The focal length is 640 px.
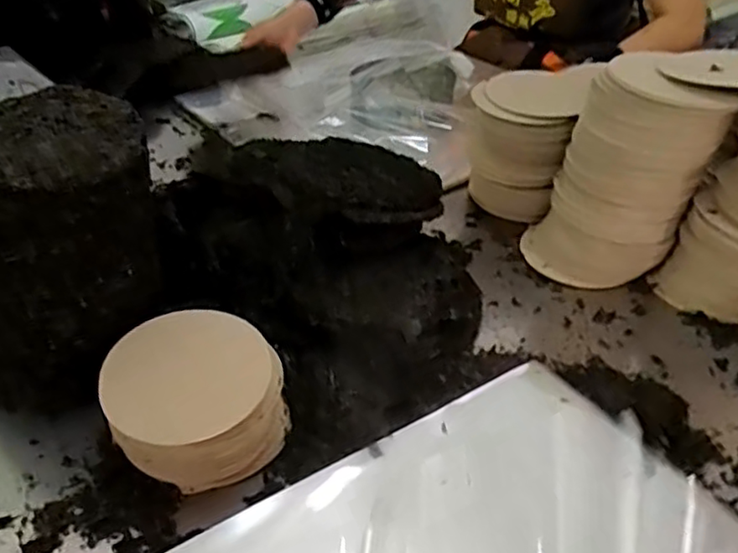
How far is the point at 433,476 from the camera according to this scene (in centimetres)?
55.1

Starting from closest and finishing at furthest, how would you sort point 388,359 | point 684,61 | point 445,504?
point 445,504
point 388,359
point 684,61

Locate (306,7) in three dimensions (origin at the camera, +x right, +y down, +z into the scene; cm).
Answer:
(-11.9, -51.1, 122.1)

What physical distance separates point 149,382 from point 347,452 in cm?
18.1

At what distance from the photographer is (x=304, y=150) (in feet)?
2.75

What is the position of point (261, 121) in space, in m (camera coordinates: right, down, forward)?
(-0.193, -0.277, 1.145)

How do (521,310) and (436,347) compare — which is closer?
(436,347)

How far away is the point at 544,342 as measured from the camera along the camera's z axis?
0.71m

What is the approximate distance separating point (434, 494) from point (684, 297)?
1.293 feet

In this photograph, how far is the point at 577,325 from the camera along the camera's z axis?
2.416ft

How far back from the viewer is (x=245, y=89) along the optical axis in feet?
3.85

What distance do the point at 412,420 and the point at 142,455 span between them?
0.781ft

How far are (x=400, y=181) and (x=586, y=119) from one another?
0.22m

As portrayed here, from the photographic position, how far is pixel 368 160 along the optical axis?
813 millimetres

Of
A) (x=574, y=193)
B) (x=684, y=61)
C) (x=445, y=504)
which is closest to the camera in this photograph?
(x=445, y=504)

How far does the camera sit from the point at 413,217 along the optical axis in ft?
2.36

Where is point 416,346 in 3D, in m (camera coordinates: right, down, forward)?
(0.047, 0.071, 0.654)

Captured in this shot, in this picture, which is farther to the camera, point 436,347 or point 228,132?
point 228,132

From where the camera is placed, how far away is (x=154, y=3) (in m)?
1.53

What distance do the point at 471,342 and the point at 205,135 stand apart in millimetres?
655

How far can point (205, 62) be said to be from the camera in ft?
3.71

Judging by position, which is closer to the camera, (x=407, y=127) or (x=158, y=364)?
(x=158, y=364)

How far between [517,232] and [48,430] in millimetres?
611
